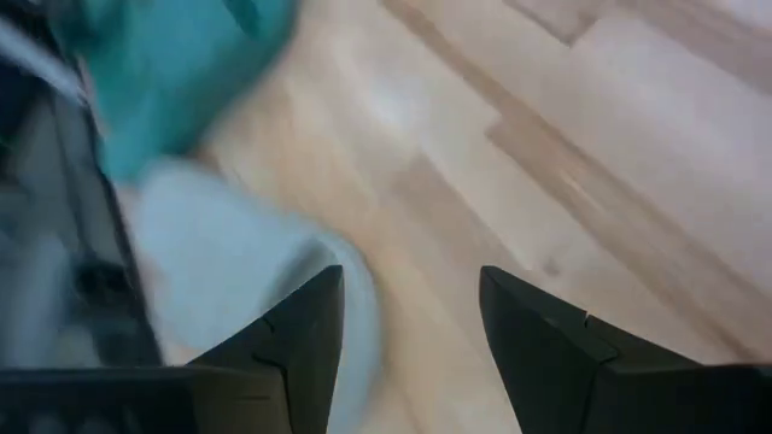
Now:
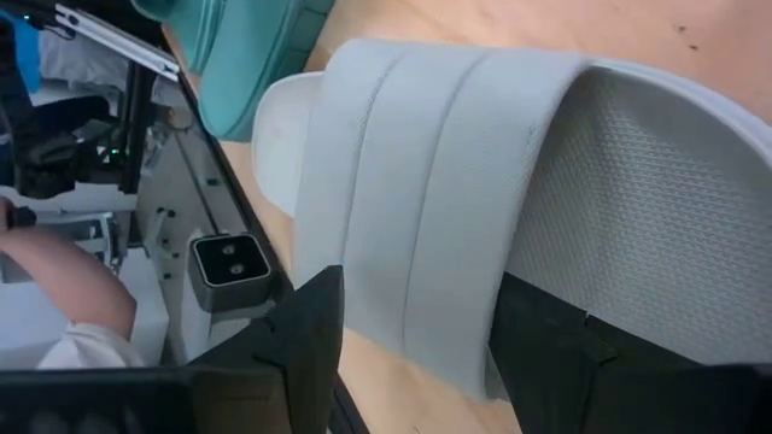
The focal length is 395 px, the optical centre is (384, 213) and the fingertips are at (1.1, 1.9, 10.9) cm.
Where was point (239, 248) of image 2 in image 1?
[111, 276]
